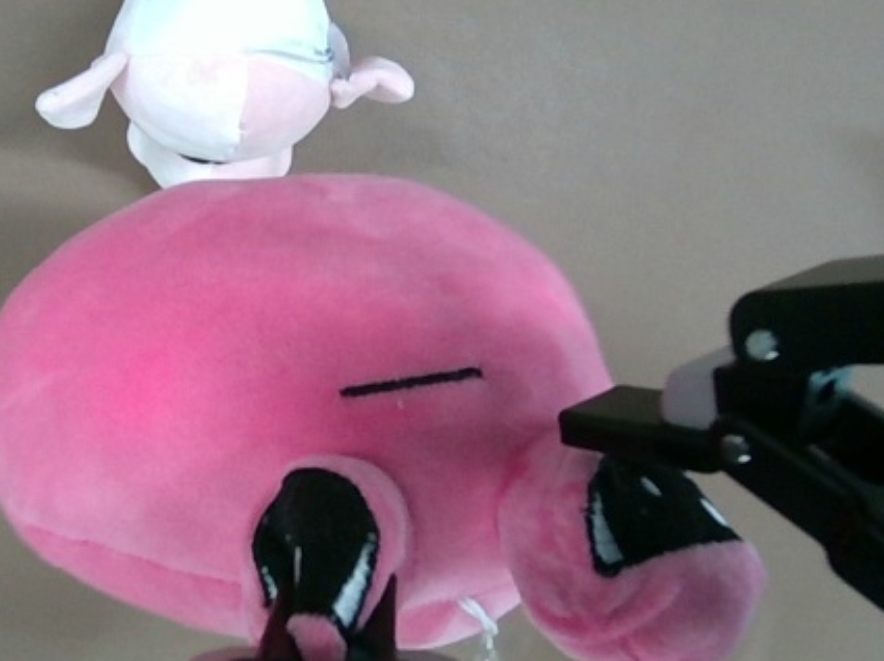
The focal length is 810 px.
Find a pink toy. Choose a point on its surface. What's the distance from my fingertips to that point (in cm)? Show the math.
Where the fingertips would meet: at (336, 648), depth ≈ 16.4 cm
Pink toy: at (304, 377), depth ≈ 18.4 cm
Ahead = object depth − fingertip depth = 18.4 − 16.4 = 2.0 cm
Right of the fingertips ≈ -0.8 cm
Down from the fingertips ≈ -5.5 cm
Total distance = √(ahead² + right² + down²) = √(2.0² + (-0.8)² + (-5.5)²) = 5.9 cm
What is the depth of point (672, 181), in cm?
60.4
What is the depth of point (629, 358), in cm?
63.3
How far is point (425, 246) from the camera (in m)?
0.195
